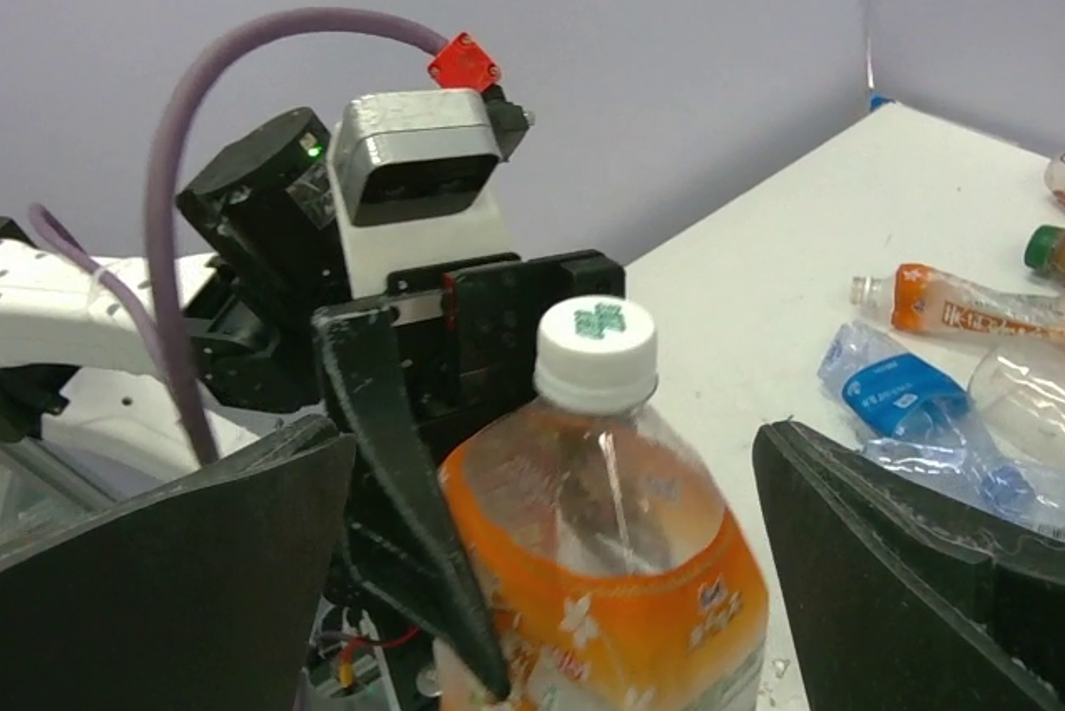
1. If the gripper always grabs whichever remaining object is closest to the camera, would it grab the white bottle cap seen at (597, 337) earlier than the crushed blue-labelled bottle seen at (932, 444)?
Yes
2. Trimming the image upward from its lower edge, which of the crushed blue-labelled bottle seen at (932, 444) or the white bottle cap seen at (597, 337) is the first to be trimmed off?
The crushed blue-labelled bottle
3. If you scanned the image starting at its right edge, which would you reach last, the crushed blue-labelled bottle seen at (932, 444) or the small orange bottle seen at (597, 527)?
The small orange bottle
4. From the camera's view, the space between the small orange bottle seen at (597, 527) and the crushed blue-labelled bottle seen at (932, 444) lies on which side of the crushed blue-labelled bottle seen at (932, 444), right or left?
Left
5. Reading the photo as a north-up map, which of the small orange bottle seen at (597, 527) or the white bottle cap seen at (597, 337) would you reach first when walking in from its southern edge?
The small orange bottle
